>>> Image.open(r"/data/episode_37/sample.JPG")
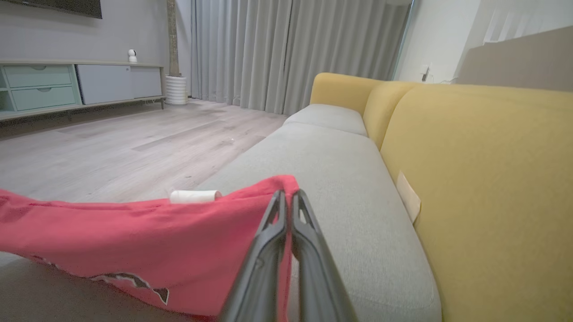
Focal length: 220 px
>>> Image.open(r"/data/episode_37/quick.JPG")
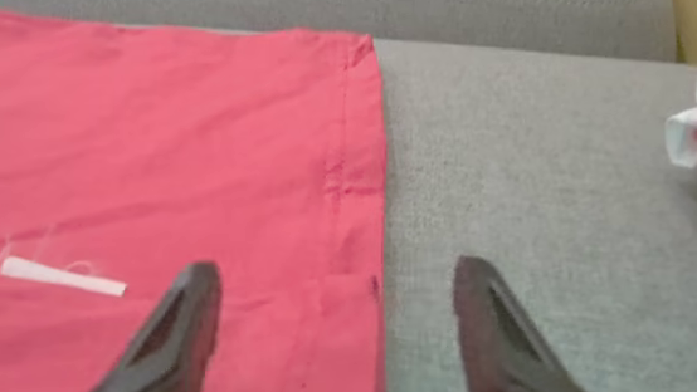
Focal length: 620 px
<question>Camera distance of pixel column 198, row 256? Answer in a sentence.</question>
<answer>The distance between the lens and pixel column 198, row 256 is 0.145 m.</answer>
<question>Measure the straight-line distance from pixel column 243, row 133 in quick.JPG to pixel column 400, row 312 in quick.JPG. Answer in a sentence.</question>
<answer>Measured point to point, pixel column 243, row 133 in quick.JPG and pixel column 400, row 312 in quick.JPG are 0.081 m apart.</answer>
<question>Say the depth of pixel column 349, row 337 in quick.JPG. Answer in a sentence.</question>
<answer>The camera sees pixel column 349, row 337 in quick.JPG at a depth of 0.123 m.</answer>
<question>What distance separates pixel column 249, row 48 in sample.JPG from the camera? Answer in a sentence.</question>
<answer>The depth at pixel column 249, row 48 in sample.JPG is 3.253 m.</answer>
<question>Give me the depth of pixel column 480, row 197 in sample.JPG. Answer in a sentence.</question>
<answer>Along the camera's viewing axis, pixel column 480, row 197 in sample.JPG is 0.376 m out.</answer>
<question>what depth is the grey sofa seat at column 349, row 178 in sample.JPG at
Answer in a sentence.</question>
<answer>The camera sees the grey sofa seat at column 349, row 178 in sample.JPG at a depth of 0.659 m.</answer>
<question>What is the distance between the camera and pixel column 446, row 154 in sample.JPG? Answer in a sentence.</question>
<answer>Pixel column 446, row 154 in sample.JPG is at a depth of 0.527 m.</answer>
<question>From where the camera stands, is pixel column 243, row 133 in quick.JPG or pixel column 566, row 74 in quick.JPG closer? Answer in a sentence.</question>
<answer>The nearer to the camera, of pixel column 243, row 133 in quick.JPG and pixel column 566, row 74 in quick.JPG, is pixel column 243, row 133 in quick.JPG.</answer>
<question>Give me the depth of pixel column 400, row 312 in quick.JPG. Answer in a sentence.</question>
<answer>The camera is separated from pixel column 400, row 312 in quick.JPG by 0.140 m.</answer>
